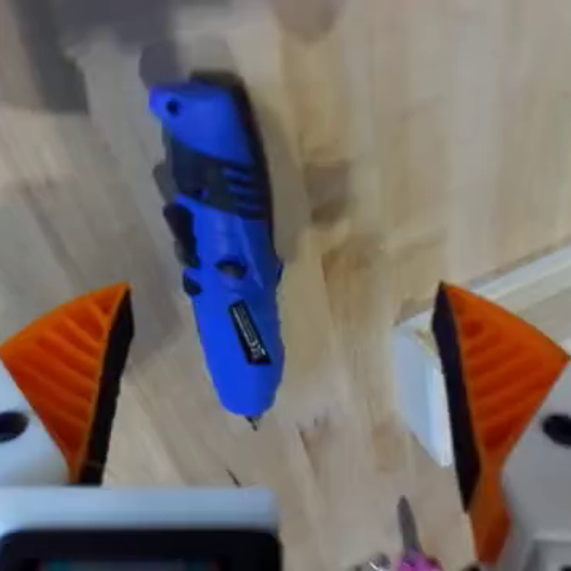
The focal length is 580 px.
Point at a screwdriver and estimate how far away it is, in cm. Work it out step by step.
Location: (218, 238)
Edge pixels: (179, 254), (272, 240)
Size in the image = √((272 - 179)² + (254 - 240)²) = 94 px
Actual size ≈ 4.7 cm
Depth = focal length · actual size / size in the image = 580 · 4.7 / 94 = 29.0 cm
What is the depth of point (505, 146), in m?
0.367
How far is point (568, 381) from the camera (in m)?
0.131
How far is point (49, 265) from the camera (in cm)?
29.5
